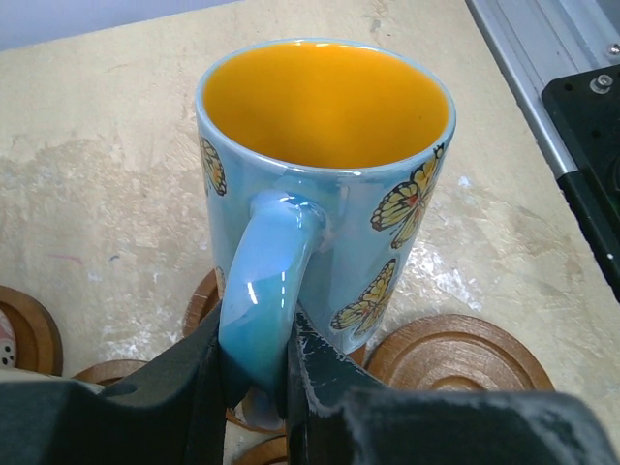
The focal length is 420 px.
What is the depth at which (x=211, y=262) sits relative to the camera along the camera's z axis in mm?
271

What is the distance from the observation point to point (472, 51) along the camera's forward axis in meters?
0.336

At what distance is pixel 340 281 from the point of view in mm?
137

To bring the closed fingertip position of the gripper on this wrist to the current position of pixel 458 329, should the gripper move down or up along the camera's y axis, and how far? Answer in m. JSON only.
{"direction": "down", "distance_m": 0.031}

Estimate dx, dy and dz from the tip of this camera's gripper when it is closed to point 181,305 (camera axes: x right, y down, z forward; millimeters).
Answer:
(-65, 20, 113)

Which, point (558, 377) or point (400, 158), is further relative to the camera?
point (558, 377)

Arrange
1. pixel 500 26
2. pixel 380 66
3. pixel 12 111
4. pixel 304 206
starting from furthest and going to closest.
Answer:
1. pixel 500 26
2. pixel 12 111
3. pixel 380 66
4. pixel 304 206

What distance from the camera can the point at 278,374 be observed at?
82 millimetres

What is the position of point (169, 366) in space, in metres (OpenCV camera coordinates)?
(-0.028, 0.026, 0.079)

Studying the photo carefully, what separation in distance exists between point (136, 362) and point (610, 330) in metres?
0.286

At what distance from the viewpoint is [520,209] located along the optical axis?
0.288 metres

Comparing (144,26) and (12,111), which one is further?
(144,26)

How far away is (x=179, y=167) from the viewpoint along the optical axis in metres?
0.296

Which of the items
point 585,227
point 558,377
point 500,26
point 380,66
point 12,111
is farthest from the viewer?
point 500,26

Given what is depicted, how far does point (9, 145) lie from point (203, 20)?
7.27 inches

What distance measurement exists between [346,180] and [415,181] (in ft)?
0.075

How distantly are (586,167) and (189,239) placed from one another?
0.271m

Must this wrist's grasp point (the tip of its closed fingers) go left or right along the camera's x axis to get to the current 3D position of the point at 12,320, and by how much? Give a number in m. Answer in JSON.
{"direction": "left", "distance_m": 0.167}

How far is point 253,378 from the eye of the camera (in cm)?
9.4

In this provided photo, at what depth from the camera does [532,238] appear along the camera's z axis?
281 millimetres

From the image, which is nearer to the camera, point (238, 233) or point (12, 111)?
point (238, 233)

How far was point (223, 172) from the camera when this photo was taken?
0.121 metres

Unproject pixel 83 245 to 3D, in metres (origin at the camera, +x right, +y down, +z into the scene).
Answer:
(-0.154, 0.009, 0.273)

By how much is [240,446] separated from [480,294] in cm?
22.5

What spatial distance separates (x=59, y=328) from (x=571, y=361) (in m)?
0.314

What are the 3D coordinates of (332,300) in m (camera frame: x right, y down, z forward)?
(0.008, 0.023, 0.143)

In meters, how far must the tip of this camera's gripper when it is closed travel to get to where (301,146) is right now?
0.077
